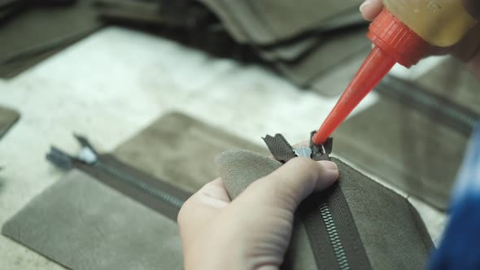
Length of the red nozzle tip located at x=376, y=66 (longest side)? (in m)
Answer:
0.085
